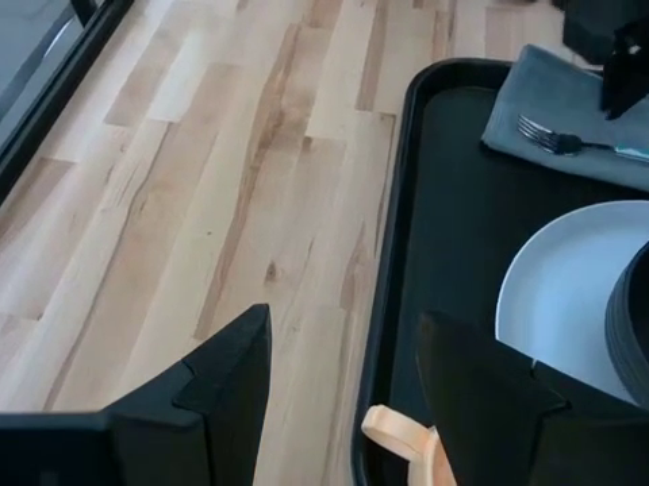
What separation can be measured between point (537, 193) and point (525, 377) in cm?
38.0

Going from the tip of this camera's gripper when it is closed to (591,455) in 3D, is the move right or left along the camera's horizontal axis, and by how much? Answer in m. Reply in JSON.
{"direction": "right", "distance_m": 0.026}

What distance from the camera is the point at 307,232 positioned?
0.391 meters

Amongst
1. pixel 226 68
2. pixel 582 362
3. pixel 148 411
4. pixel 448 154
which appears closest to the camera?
pixel 148 411

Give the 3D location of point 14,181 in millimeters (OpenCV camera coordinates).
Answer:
(-311, -62, 421)

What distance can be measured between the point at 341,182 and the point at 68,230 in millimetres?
259

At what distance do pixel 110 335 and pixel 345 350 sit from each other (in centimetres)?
19.0

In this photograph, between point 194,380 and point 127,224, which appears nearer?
point 194,380

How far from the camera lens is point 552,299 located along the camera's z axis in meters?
0.346

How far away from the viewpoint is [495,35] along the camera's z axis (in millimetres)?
523

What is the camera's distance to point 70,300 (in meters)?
0.359

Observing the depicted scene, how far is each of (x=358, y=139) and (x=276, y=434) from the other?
0.285m

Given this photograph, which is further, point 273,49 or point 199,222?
point 273,49

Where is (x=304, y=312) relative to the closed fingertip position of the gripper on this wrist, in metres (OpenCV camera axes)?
(-0.021, 0.036, 0.244)

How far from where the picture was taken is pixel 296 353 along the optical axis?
0.337m

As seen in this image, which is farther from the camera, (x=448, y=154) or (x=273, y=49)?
(x=273, y=49)

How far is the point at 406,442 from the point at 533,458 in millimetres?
185

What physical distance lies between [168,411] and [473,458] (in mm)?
54

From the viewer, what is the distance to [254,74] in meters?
0.496

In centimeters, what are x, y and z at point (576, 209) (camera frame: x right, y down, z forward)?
(22.3, -2.9, 39.8)

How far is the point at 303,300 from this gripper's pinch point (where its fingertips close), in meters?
0.252

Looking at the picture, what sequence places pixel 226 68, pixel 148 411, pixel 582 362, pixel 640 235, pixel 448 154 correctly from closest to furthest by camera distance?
pixel 148 411 < pixel 582 362 < pixel 640 235 < pixel 448 154 < pixel 226 68

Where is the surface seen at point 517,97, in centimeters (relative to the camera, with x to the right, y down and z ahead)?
(19.3, -14.6, 44.8)

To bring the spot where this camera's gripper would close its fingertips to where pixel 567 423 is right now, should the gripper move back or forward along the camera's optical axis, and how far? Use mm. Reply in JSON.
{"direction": "back", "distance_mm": 53}

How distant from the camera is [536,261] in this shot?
355mm

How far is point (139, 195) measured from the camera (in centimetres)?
41.3

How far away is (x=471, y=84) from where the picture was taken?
474mm
